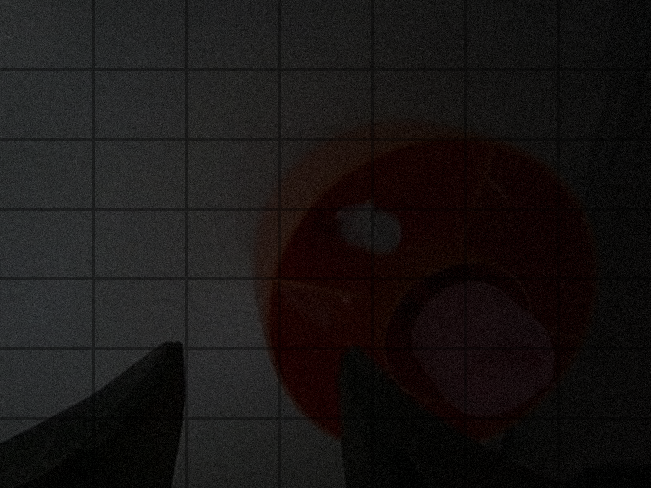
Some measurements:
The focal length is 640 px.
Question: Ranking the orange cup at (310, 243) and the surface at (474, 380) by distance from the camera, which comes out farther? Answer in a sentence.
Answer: Of the orange cup at (310, 243) and the surface at (474, 380), the camera is farther from the orange cup at (310, 243).

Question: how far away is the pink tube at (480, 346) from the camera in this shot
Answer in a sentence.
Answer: The distance between the lens and the pink tube at (480, 346) is 21.5 cm.

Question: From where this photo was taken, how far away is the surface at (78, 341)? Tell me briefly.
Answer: The surface at (78, 341) is at a depth of 34.5 cm.

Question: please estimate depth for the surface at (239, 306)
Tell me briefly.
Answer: The depth at the surface at (239, 306) is 35.8 cm.

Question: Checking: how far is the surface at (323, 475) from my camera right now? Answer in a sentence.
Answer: From the lens, the surface at (323, 475) is about 40.5 cm away.

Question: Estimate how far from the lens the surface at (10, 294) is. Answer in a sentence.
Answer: Looking through the camera, the surface at (10, 294) is about 33.0 cm away.

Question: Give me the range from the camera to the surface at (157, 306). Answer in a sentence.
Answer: The estimated depth of the surface at (157, 306) from the camera is 34.8 cm.

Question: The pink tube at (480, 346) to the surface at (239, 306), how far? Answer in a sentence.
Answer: Measured point to point, the pink tube at (480, 346) and the surface at (239, 306) are 17.5 cm apart.

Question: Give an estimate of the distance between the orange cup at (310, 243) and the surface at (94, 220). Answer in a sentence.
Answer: The distance separating the orange cup at (310, 243) and the surface at (94, 220) is roughly 11.7 cm.

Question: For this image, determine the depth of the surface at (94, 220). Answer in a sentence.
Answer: Measured from the camera, the surface at (94, 220) is 32.8 cm away.

